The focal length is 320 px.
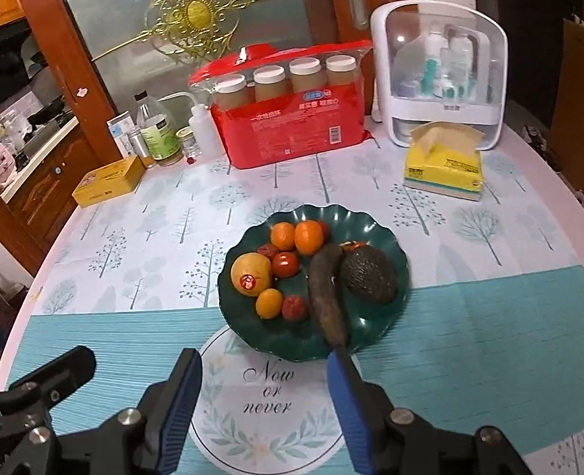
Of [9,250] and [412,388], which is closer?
[412,388]

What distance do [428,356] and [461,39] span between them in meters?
0.61

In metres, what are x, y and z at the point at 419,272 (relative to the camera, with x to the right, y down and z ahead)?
(0.170, 0.042, 0.394)

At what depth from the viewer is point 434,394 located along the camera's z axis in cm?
28.0

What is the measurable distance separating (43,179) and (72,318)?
132.3 centimetres

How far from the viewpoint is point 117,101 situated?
69.9 cm

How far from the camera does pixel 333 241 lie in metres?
0.45

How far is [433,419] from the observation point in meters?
0.26

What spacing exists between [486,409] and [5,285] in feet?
6.33

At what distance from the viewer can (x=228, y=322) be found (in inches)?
14.01

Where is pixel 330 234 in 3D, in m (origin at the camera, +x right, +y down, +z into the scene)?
(0.054, -0.005, 0.448)

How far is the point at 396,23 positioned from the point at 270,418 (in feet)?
2.08

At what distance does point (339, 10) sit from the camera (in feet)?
1.88

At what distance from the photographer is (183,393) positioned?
0.286 ft

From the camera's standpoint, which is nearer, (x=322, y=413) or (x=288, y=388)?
(x=322, y=413)

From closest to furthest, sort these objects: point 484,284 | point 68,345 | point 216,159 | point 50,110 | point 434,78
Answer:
point 484,284, point 68,345, point 434,78, point 216,159, point 50,110

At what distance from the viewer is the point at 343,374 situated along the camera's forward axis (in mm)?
100

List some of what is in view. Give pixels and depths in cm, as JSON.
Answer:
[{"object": "yellow tissue pack", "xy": [444, 166], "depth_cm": 45.9}, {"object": "dark green scalloped plate", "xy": [387, 326], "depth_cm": 32.0}, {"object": "red sticker", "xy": [247, 282], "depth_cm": 37.4}, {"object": "avocado", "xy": [369, 275], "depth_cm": 34.3}, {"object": "long dark brown fruit", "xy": [328, 298], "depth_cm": 34.4}]
